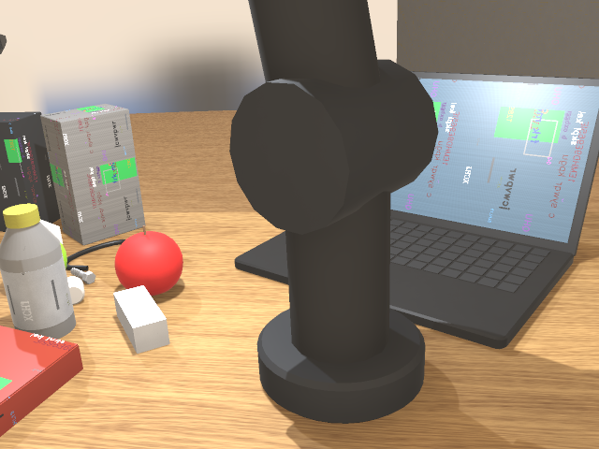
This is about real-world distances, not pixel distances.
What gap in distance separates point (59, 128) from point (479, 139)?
0.499 m

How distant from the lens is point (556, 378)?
0.497 metres

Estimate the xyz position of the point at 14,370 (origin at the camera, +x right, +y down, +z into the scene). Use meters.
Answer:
(-0.228, 0.117, 0.486)

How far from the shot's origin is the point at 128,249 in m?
0.622

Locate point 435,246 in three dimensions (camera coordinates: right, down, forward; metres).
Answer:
(0.151, 0.025, 0.707)

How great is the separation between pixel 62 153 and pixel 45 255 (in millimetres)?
241

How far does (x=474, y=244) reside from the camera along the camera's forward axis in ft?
2.321

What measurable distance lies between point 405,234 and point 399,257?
0.222ft

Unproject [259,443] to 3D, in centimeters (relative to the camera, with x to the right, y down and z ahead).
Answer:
(-2.8, 15.4, 43.7)

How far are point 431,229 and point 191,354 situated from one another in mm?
347

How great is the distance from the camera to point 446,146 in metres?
0.768

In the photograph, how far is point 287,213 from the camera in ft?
1.365

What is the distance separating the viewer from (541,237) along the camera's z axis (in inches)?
27.45

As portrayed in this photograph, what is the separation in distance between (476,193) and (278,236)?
0.238 meters

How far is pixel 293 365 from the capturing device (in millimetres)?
464

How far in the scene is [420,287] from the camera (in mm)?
620

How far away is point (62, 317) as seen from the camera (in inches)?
22.65
